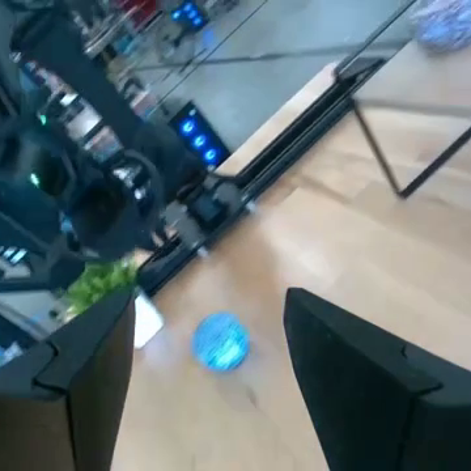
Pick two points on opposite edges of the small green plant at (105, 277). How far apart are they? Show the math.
Real size ~ 10.1 cm
Edges: (66, 298), (132, 264)
Apparent size = sqrt((132 - 66)**2 + (298 - 264)**2) = 74 px
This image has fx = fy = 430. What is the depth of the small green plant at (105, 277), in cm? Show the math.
Distance = focal length * real size / apparent size = 430 * 10.1 / 74 = 58.7 cm
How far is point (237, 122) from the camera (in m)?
3.147
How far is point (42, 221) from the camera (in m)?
0.339
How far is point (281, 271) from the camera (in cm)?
54.2
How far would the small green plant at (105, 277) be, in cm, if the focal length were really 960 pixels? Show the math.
Distance = focal length * real size / apparent size = 960 * 10.1 / 74 = 131.0 cm
